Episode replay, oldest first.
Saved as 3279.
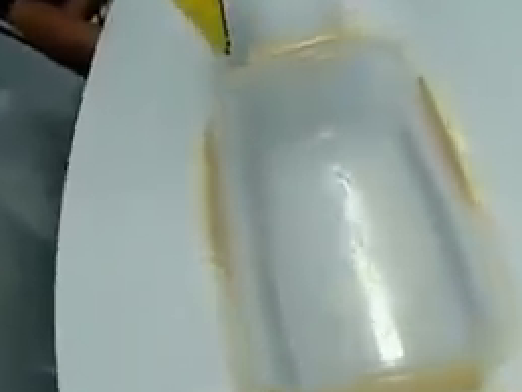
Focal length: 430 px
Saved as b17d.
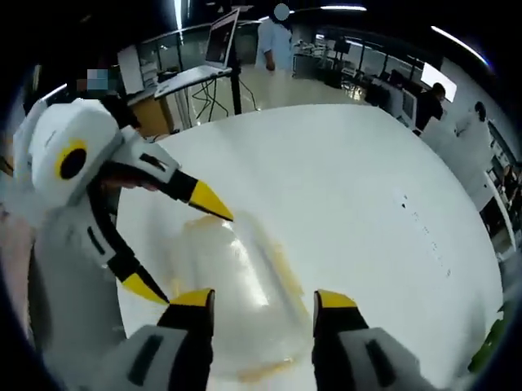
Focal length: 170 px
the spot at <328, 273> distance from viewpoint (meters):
0.22
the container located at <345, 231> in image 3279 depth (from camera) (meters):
0.24
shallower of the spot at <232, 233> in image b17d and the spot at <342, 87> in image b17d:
spot at <232, 233> in image b17d
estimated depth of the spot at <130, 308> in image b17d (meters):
0.18
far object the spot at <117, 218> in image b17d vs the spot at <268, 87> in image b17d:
spot at <268, 87> in image b17d
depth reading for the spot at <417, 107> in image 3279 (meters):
0.26
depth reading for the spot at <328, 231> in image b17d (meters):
0.26
